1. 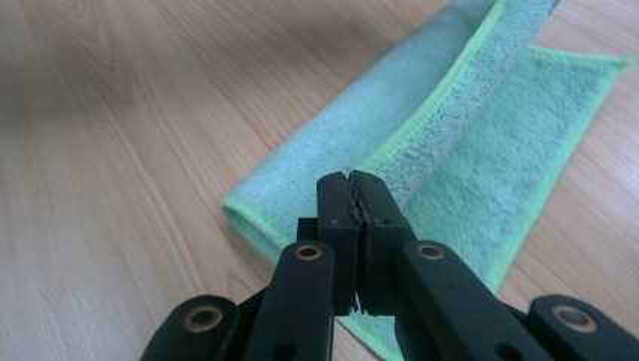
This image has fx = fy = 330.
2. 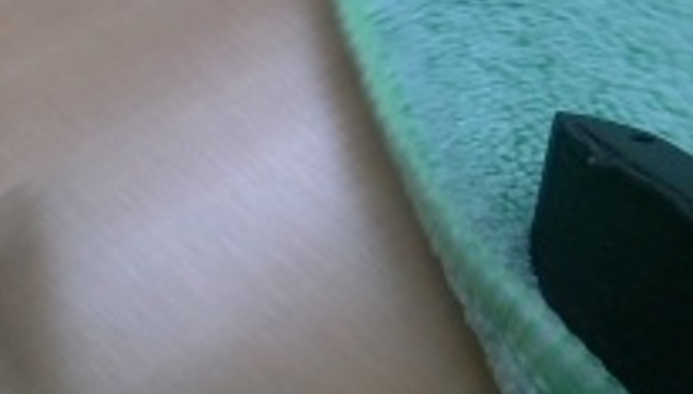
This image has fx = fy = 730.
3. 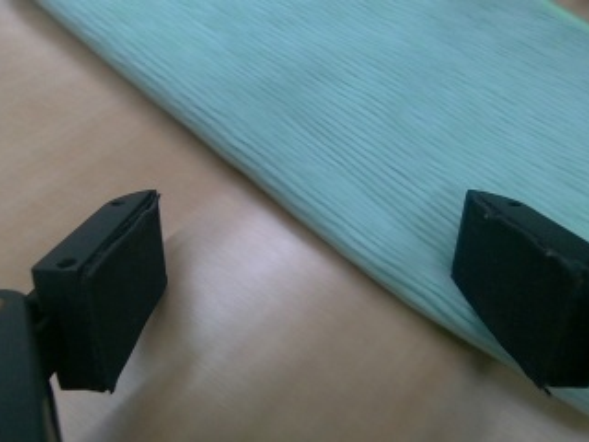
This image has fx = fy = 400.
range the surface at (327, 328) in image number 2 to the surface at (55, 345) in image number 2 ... 1.7 inches
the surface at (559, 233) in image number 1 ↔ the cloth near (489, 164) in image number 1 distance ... 2.1 inches
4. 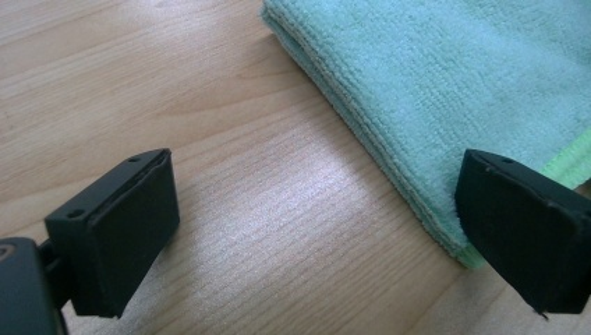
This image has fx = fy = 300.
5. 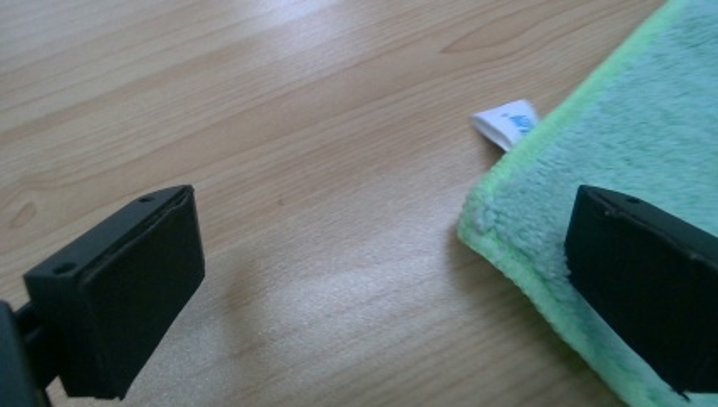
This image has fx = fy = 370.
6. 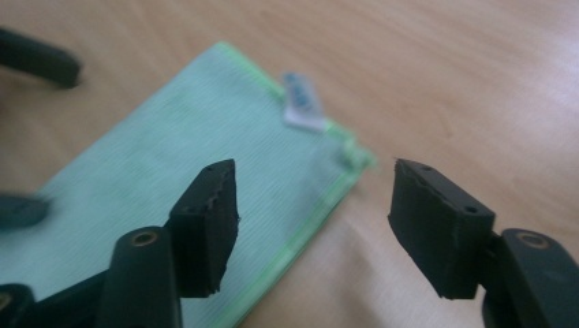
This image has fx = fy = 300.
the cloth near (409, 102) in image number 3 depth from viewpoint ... 5.2 inches
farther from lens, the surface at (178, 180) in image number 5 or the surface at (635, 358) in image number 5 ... the surface at (178, 180) in image number 5
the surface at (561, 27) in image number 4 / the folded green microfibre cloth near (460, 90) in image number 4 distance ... 2.2 inches
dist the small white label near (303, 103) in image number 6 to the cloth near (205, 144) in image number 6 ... 2.5 inches
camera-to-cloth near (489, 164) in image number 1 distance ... 7.8 inches
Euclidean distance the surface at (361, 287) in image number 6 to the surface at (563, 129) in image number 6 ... 5.8 inches
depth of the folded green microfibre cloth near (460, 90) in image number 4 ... 3.9 inches
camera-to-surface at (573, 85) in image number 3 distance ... 5.5 inches
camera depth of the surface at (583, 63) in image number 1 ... 9.7 inches
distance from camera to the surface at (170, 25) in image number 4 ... 5.2 inches
